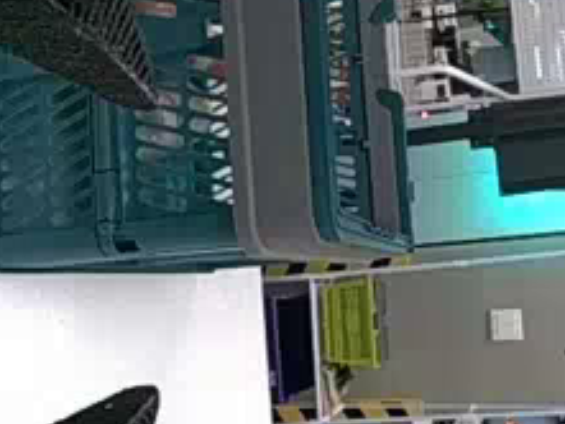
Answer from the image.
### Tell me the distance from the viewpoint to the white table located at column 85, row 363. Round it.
19 inches.

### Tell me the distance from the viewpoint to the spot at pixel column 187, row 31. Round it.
14 inches.

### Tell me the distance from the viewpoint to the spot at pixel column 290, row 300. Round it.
84 inches.

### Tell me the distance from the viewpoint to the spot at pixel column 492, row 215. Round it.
87 inches.

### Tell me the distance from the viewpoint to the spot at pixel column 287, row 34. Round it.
13 inches.

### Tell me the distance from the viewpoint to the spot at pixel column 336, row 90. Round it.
25 inches.

